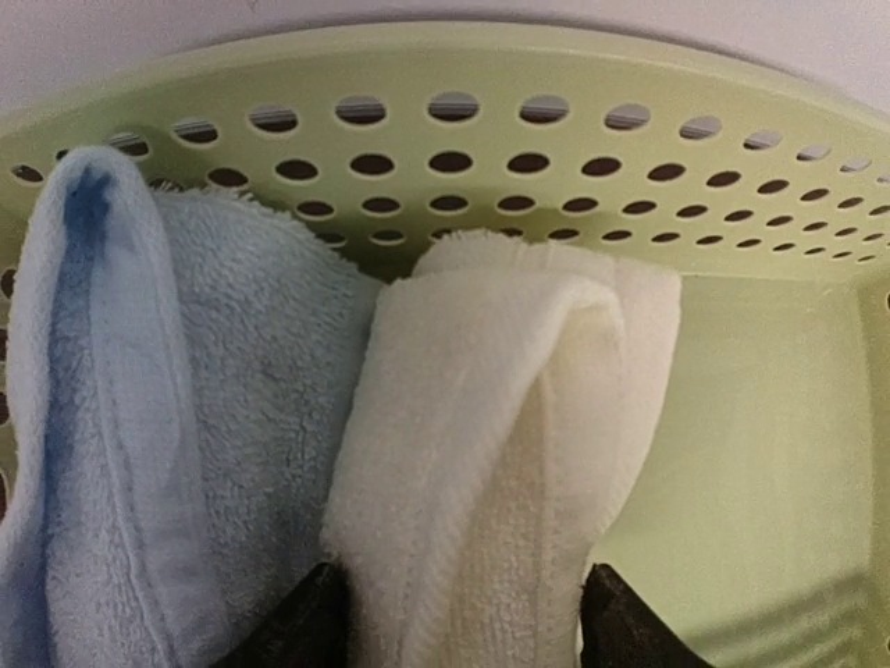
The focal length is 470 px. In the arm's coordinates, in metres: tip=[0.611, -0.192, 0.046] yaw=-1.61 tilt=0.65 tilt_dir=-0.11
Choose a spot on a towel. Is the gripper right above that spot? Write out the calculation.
Towel: pixel (189, 333)
Going straight down, the gripper lands at: (461, 590)
Gap right in the image ≈ -0.047 m
Gap up in the image ≈ 0.049 m
Image right, in the arm's axes = (cos(yaw), sin(yaw)) = (cos(-1.61), sin(-1.61)) = (-0.039, -0.999)
Image up, in the arm's axes = (-sin(yaw), cos(yaw)) = (0.999, -0.039)
Move = gap right · image right + gap up · image up = -0.047 · (-0.039, -0.999) + 0.049 · (0.999, -0.039) = (0.051, 0.045) m
Target = tip + move = (0.611, -0.192) + (0.051, 0.045) = (0.662, -0.147) m
Length of the move = √(0.051² + 0.045²) = 0.068 m
Lined up (within 0.02 m)? 0.068 ≥ 0.02, so no
